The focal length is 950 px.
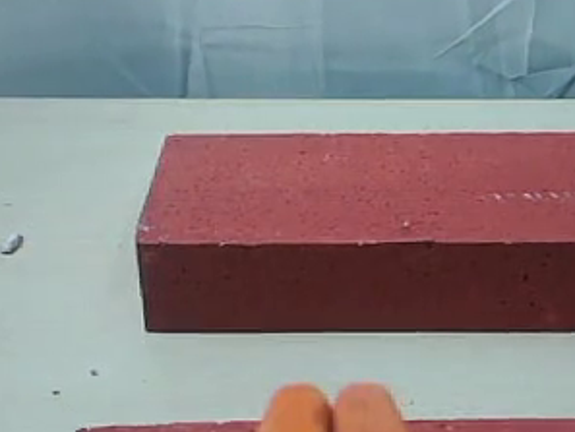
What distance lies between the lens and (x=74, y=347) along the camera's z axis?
448 mm

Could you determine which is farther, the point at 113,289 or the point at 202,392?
the point at 113,289

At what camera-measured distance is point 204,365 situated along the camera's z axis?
0.434 meters

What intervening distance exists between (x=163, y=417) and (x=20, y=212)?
0.206 metres

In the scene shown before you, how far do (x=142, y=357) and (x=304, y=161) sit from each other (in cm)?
13.5

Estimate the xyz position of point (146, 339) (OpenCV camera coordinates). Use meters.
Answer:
(-0.066, 0.058, 0.452)

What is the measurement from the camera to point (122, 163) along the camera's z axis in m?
0.613

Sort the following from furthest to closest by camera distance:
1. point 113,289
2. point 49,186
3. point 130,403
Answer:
1. point 49,186
2. point 113,289
3. point 130,403

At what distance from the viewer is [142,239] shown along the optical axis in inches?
17.18

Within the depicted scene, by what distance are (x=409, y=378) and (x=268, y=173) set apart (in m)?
0.133

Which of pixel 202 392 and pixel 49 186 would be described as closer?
pixel 202 392

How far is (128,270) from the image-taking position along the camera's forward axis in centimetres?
50.5

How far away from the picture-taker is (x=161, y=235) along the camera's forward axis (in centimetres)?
43.8

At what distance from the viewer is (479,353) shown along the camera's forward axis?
437 mm

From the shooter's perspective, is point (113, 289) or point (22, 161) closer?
point (113, 289)

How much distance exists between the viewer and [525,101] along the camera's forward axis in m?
0.688

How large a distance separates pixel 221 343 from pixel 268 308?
0.089ft

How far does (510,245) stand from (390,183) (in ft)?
0.247

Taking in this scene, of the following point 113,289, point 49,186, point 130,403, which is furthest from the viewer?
point 49,186

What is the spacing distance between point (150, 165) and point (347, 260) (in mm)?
215

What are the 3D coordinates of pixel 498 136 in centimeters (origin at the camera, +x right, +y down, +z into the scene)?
(11.7, -4.4, 52.2)

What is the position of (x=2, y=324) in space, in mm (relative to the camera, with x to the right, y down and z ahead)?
(-137, 52, 466)

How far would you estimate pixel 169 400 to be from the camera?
41.5 centimetres
